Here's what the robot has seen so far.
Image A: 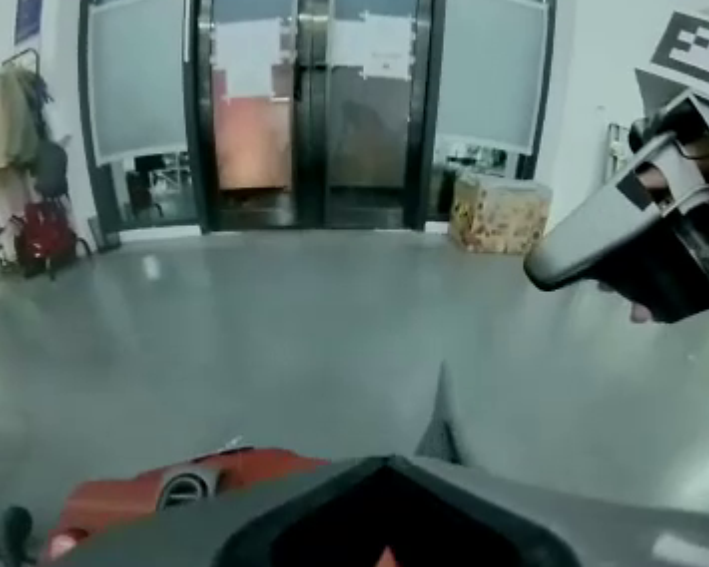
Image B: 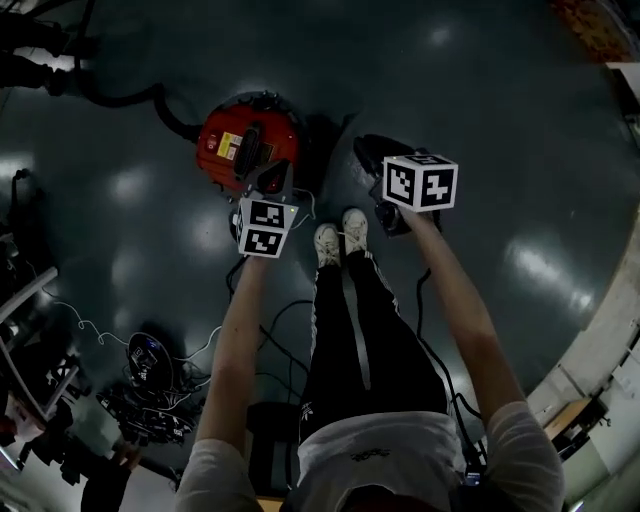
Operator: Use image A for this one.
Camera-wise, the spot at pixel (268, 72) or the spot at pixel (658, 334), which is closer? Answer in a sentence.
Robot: It's the spot at pixel (658, 334).
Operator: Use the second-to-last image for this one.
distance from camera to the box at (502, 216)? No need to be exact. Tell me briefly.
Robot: 1.8 meters or so.
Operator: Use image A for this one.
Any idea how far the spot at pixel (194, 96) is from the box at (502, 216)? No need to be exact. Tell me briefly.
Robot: About 2.1 meters, straight-line.
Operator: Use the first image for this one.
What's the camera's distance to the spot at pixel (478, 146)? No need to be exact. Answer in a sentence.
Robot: The depth is 2.0 meters.
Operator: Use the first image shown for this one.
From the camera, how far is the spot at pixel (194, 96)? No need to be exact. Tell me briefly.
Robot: Close to 1.7 meters.
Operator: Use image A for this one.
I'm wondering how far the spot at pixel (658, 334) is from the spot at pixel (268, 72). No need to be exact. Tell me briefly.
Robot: Looks like 2.6 meters.
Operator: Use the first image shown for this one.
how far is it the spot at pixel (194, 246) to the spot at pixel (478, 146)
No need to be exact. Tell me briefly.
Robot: 2.1 meters
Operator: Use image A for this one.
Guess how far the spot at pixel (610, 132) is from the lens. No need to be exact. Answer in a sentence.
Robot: The spot at pixel (610, 132) sits about 1.6 meters away.
